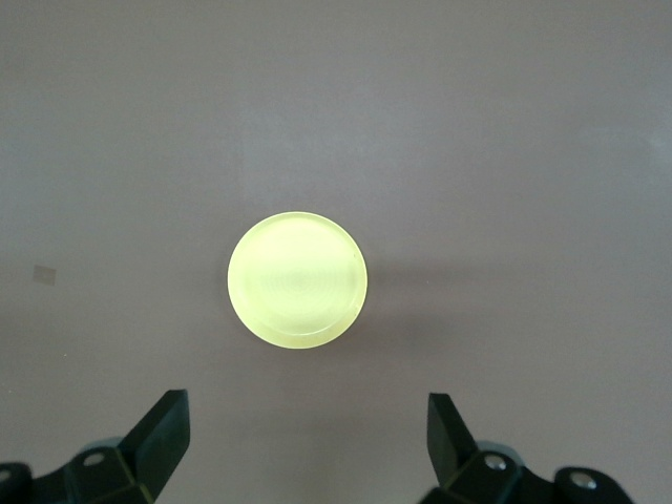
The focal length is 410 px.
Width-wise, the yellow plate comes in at 186mm.
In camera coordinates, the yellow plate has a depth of 554mm.
